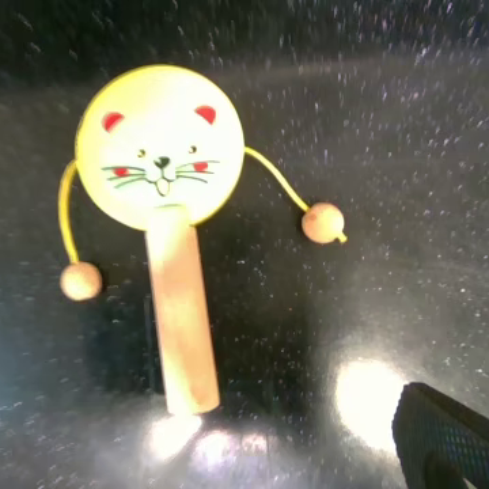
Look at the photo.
Operator: The rattle at pixel (x=158, y=204) — how far ahead of the fingertips along the approach axis?
Robot: 0.038 m.
Operator: What lateral offset do the fingertips have to make up to be aligned with the rattle at pixel (x=158, y=204)?
Robot: 0.008 m to the left.
Operator: Using the camera on the wrist, should the hand be nudged up or down to point right at the rattle at pixel (x=158, y=204)?
Robot: Up.
